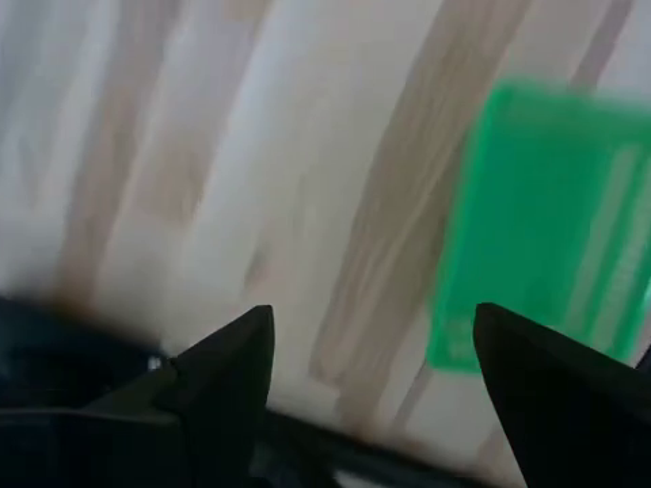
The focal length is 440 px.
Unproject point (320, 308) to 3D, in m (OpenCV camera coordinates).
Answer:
(-0.003, 0.043, 0.295)

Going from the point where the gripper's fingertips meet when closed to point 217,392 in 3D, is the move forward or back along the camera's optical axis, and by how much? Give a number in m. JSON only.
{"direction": "back", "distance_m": 0.040}

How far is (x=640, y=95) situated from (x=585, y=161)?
0.050 m

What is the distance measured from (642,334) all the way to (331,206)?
23.8 cm

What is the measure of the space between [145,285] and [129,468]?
0.262 m

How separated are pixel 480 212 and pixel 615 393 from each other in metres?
0.229

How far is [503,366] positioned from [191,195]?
22.8 centimetres

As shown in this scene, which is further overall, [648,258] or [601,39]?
[648,258]

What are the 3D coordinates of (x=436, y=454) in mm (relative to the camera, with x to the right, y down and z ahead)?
(83, 159, 326)

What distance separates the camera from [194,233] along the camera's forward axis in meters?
0.282

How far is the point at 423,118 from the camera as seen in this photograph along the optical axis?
0.266 metres

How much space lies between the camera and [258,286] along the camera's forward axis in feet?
0.955

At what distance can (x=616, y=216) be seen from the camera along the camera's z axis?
0.281m

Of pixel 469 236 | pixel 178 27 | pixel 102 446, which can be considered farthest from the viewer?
pixel 469 236

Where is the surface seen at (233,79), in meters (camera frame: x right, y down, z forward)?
(-0.054, -0.097, 0.259)

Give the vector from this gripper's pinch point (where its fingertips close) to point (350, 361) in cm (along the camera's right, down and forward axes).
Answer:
(0.5, 6.2, 19.6)

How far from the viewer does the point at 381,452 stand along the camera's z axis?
0.323 metres

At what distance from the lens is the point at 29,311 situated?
0.877 ft

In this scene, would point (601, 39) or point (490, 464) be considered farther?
point (490, 464)

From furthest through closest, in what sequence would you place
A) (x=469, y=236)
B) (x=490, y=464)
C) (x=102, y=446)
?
(x=490, y=464), (x=469, y=236), (x=102, y=446)

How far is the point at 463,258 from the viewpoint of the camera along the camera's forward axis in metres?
0.287

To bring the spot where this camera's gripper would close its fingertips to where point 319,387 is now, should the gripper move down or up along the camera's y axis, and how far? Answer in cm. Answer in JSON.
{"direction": "down", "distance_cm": 8.1}

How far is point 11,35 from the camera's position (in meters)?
0.252

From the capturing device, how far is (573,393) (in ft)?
0.224

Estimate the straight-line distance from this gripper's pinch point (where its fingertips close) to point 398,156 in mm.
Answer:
181

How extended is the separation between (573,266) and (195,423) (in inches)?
11.50

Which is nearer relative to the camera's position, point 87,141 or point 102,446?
point 102,446
